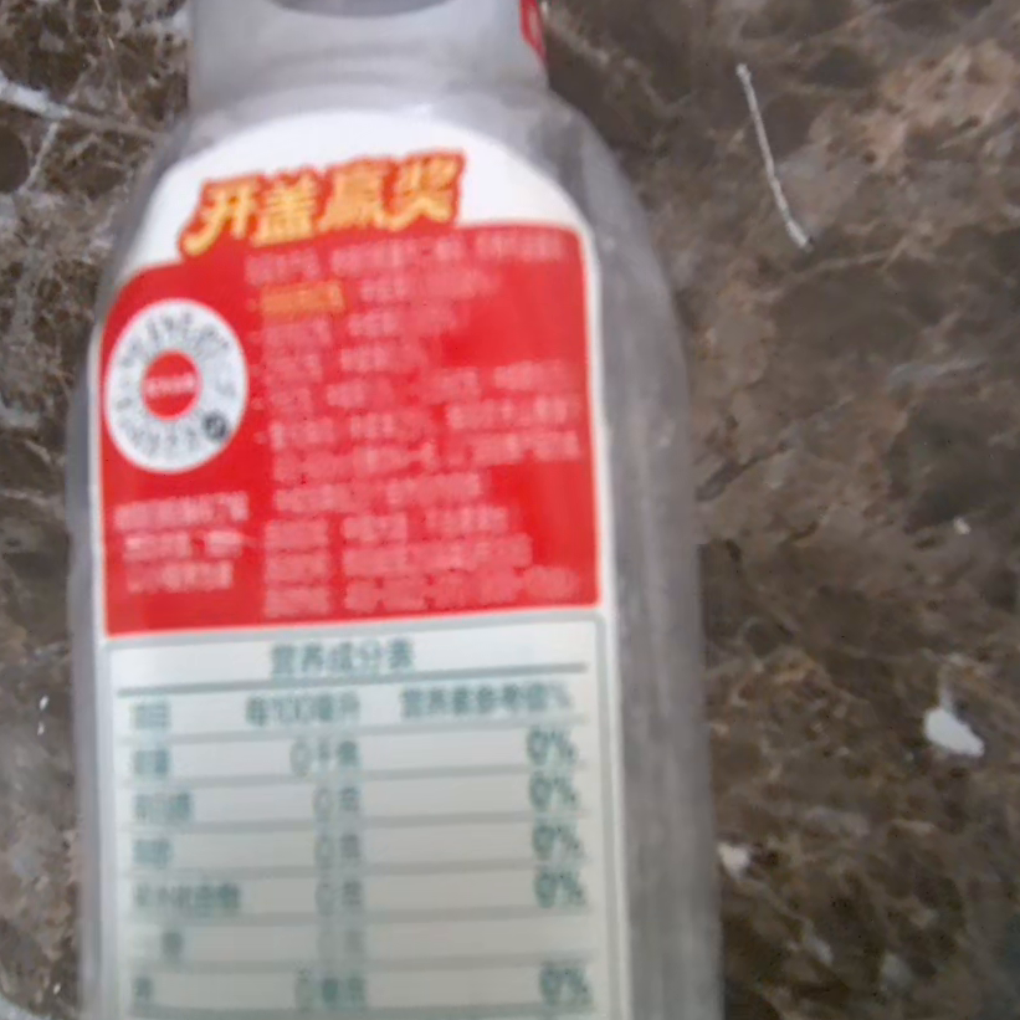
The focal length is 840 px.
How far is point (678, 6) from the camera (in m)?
0.124
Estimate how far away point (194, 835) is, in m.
0.063
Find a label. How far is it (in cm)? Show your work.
Position in the image: (362, 1005)
Opposite edges: (99, 743), (615, 719)
Apparent span = √((615 − 99)² + (743 − 719)²) = 517 px
True span ≈ 4.0 cm
Distance from the camera = focal length × true span / apparent span = 840 × 4.0 / 517 = 6.5 cm
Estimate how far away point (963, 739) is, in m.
0.107
